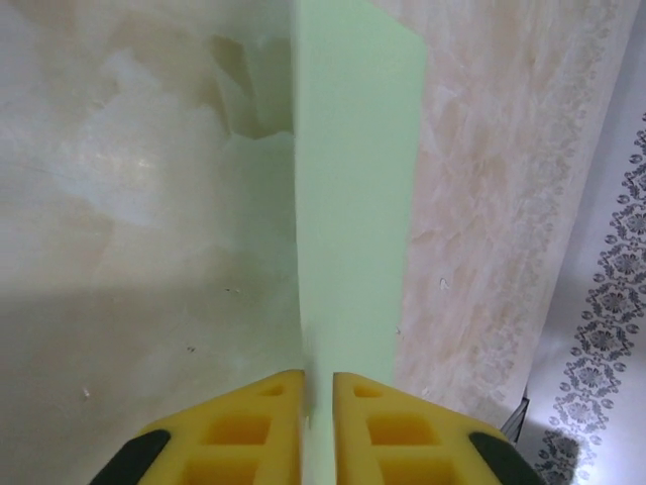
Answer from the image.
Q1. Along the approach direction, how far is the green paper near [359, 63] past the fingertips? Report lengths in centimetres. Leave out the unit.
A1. 6.6

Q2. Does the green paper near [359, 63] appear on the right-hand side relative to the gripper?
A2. Yes.

